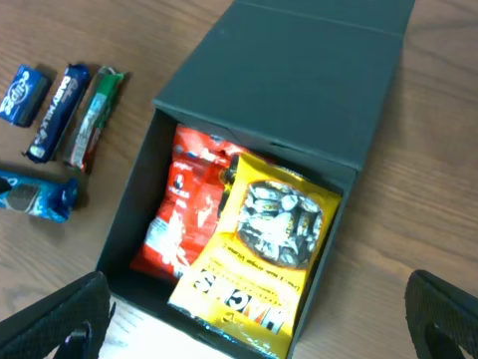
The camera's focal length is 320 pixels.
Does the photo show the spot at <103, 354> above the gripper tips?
nope
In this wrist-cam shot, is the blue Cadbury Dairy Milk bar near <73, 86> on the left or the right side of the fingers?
left
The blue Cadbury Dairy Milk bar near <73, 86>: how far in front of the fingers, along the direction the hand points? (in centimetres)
~34.6 cm
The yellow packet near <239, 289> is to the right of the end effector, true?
nope
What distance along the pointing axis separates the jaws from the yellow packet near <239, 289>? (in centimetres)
~14.8 cm
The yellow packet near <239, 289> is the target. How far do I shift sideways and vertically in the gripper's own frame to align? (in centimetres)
left 1.3 cm, down 13.8 cm
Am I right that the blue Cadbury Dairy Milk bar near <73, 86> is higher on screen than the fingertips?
yep
